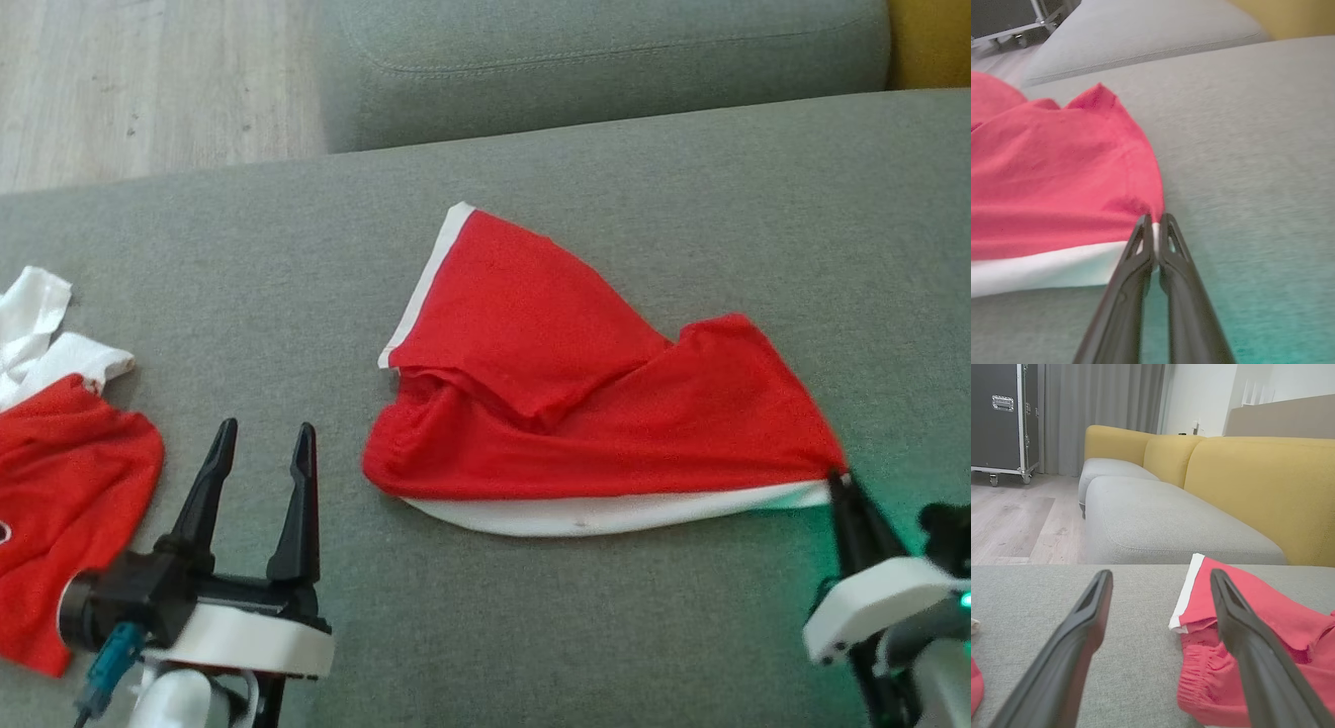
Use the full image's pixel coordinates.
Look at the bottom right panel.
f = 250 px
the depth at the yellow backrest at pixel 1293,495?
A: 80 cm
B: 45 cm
A: 80 cm
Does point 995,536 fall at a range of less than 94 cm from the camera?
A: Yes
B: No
B: No
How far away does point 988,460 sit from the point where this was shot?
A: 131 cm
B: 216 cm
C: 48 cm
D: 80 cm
B: 216 cm
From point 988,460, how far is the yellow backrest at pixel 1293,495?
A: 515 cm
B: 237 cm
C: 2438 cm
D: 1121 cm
B: 237 cm
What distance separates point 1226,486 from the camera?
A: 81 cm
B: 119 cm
B: 119 cm
